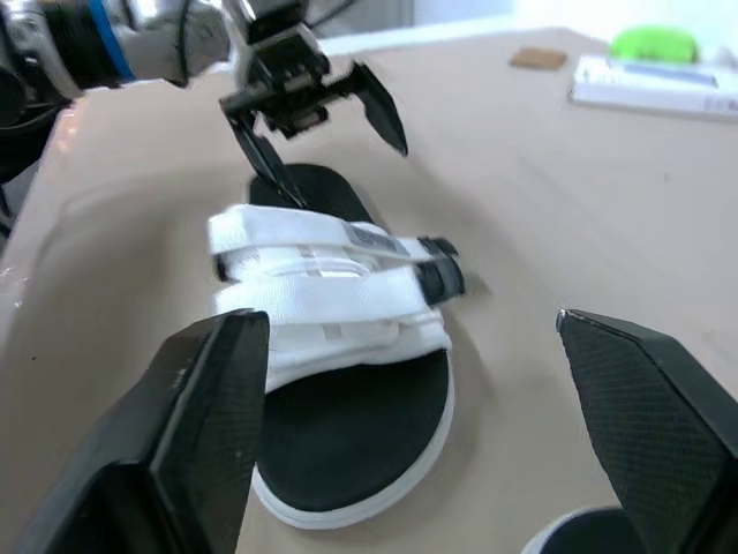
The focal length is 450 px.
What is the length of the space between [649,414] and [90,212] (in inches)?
16.28

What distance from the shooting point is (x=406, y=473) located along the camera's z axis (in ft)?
0.598

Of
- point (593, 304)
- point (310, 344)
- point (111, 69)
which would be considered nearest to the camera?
point (310, 344)

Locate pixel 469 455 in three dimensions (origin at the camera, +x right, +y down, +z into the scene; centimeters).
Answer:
(4.3, 7.4, 19.1)

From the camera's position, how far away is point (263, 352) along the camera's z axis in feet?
0.313

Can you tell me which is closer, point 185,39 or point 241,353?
point 241,353

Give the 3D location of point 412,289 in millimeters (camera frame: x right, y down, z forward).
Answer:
(20, 4, 212)

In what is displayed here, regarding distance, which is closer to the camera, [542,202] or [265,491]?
[265,491]

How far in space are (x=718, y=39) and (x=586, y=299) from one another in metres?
0.529

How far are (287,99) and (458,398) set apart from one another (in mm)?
221

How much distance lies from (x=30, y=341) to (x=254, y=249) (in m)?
0.155

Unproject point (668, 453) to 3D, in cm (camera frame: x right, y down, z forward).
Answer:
(4.4, 2.6, 6.6)

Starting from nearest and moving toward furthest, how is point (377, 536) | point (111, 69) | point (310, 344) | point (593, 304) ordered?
1. point (377, 536)
2. point (310, 344)
3. point (593, 304)
4. point (111, 69)

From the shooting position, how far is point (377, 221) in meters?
0.340

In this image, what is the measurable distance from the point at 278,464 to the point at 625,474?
14.1cm

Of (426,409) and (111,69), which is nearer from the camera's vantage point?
(426,409)

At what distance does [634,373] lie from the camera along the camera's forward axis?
73 millimetres

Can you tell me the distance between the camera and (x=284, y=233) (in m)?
0.230

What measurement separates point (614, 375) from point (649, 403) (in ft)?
0.035

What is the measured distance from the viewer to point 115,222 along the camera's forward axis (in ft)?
1.169

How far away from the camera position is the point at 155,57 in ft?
1.061

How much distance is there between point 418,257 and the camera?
269 millimetres

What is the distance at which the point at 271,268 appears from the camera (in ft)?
0.707
